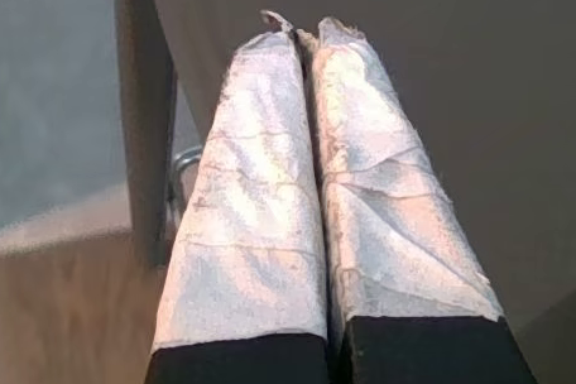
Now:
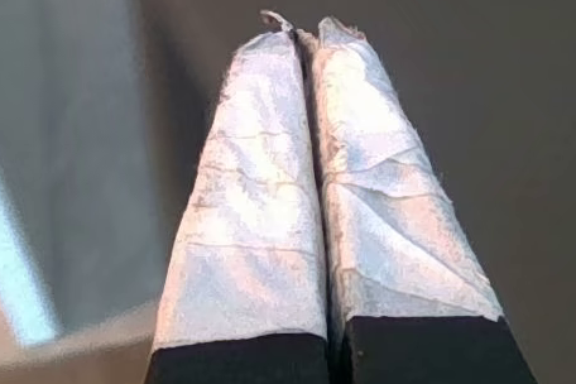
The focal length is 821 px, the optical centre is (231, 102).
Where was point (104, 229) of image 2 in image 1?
[9, 138]
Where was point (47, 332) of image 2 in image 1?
out of view
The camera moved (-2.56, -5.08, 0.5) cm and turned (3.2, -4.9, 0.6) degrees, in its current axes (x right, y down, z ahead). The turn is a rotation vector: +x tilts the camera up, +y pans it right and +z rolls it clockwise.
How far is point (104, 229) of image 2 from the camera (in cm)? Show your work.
Same point in image 1: (9, 138)
Lens distortion: small
With the camera's turn undone = (9, 138) rotated by (-3.2, 4.9, -0.6) degrees = (83, 185)
Disparity in y = 185 - 229 = -44 px
Pixels from centre = 185 - 102 = 83 px
Depth = (focal length * move down - pixels from centre * move ahead) / disparity = (821 * (-5.08) - 83 * 0.5) / (-44) = (-4170.68 - 41.5) / (-44) = -4212.18 / (-44) = 95.7 cm
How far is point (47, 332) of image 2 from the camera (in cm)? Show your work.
Same point in image 1: out of view, so can't triangulate
Estimated depth: about 85.7 cm
